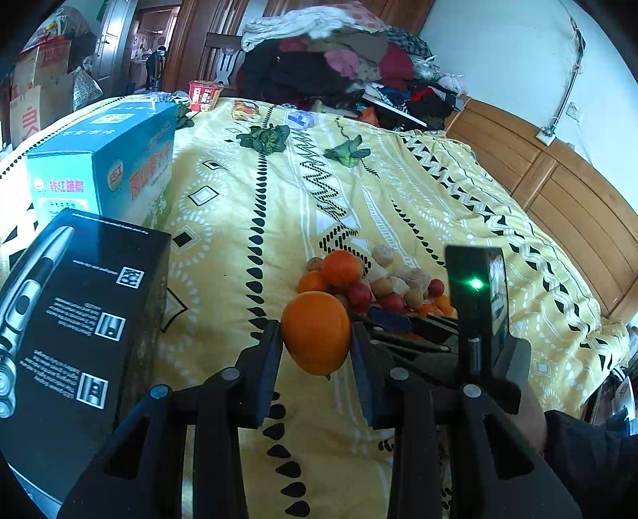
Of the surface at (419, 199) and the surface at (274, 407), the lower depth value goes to the surface at (274, 407).
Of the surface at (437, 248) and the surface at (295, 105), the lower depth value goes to the surface at (437, 248).
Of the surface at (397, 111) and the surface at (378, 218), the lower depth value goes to the surface at (378, 218).
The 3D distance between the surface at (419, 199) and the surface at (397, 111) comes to 864 millimeters.
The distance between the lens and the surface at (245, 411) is 62 millimeters.
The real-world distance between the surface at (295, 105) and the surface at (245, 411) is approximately 1500 millimeters.
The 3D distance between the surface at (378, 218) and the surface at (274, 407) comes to 387 millimeters.
